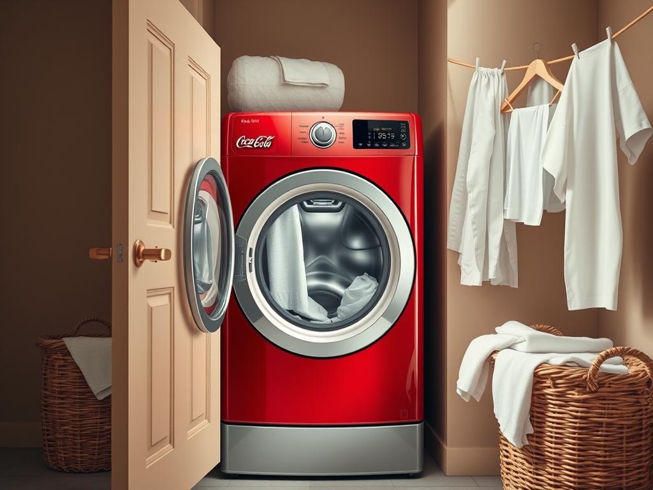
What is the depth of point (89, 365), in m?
2.172
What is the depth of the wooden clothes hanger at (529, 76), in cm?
212.1
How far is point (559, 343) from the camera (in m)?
1.736
